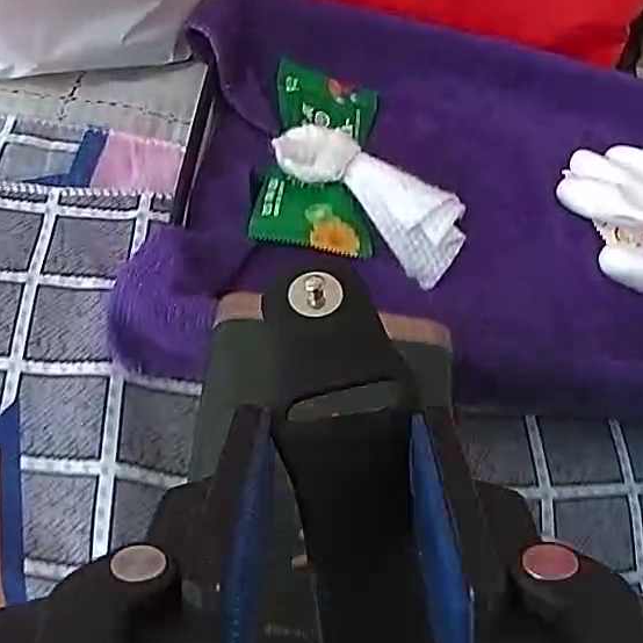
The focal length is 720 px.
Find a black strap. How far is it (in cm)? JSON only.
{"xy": [329, 370], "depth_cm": 12.6}
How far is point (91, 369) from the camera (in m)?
0.257
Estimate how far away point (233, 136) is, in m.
0.338
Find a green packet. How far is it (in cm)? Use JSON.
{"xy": [312, 215], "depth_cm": 31.3}
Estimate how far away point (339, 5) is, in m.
0.379
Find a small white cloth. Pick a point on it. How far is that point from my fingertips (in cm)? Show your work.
Where the fingertips would meet: pixel (338, 433), depth ≈ 13.1 cm
Small white cloth: pixel (387, 196), depth ≈ 31.2 cm
Forward = object depth - fingertip depth = 31.2 - 13.1 = 18.1 cm
Right of the fingertips ≈ 2.1 cm
Down from the fingertips ≈ -5.7 cm
Straight-line distance = √(forward² + right² + down²) = √(18.1² + 2.1² + (-5.7)²) = 19.1 cm
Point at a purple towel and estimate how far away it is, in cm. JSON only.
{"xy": [526, 161], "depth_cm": 38.3}
